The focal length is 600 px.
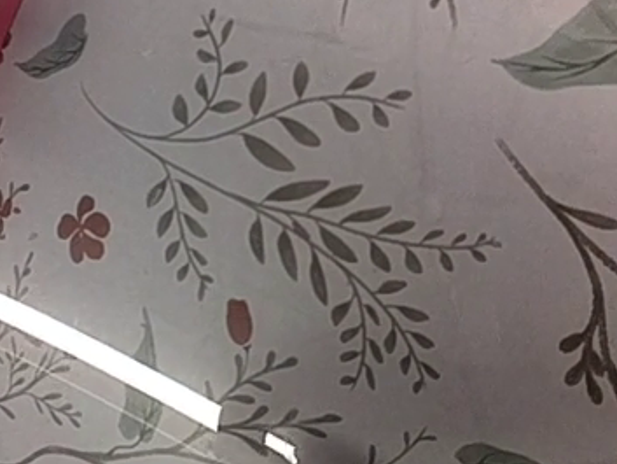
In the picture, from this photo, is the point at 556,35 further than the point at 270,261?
No

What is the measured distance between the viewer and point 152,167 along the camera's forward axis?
0.131 m

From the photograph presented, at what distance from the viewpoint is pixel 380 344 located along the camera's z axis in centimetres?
11.0

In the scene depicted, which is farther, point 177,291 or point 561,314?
point 177,291

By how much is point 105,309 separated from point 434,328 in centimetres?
7.7

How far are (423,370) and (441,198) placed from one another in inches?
1.24

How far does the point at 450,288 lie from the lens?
0.105 metres

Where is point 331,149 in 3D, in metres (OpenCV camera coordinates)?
(0.004, -0.016, 0.114)

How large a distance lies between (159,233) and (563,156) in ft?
0.279

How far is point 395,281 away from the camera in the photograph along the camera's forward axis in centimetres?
10.9

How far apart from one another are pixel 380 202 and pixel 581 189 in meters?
0.037

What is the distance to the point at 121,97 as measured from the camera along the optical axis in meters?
0.135

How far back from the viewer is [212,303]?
0.124 metres

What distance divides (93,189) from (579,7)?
0.373 ft

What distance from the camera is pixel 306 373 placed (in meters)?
0.116

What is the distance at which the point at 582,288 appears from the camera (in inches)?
3.77

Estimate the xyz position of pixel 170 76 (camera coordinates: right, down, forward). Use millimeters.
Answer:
(-31, -35, 129)

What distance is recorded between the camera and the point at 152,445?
13.1 cm

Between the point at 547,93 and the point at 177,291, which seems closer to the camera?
the point at 547,93

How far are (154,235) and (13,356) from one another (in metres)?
0.062

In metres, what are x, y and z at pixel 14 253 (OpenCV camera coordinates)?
(-0.080, 0.006, 0.150)
